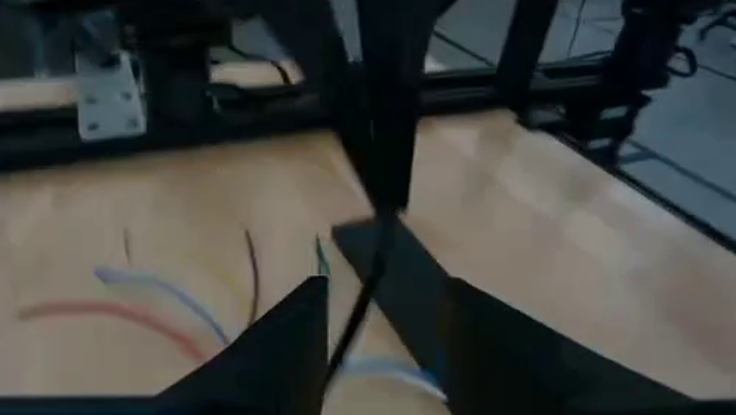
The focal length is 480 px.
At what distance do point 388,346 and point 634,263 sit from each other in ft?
0.671

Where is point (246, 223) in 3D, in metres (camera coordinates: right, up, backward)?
(-0.088, -0.011, -0.341)

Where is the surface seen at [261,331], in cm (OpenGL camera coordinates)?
(-1.7, -2.0, -7.5)

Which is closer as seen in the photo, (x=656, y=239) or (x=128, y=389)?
(x=128, y=389)

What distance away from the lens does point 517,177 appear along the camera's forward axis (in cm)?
43.6

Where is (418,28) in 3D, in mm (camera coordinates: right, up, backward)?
(12, 45, -122)

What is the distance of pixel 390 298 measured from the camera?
0.941 ft

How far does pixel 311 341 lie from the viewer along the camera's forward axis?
2.99 inches

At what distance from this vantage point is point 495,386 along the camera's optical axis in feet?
0.255

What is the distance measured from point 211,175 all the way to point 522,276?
9.77 inches

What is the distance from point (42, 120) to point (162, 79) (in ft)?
0.357

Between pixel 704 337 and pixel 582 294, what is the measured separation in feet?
0.239

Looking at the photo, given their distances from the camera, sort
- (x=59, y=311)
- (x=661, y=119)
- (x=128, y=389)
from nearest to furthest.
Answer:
(x=128, y=389), (x=59, y=311), (x=661, y=119)

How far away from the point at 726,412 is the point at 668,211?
0.441 meters

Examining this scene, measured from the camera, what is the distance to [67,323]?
0.828ft

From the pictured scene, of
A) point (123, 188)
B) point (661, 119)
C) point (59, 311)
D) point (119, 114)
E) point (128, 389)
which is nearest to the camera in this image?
point (128, 389)

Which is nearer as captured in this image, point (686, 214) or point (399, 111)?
point (399, 111)

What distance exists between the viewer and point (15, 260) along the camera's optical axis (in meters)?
0.284

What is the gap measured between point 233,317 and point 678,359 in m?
0.261

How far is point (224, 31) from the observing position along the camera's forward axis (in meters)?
0.384

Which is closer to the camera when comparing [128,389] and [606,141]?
[128,389]

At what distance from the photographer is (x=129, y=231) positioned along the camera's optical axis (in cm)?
31.7

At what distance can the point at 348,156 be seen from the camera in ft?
0.435
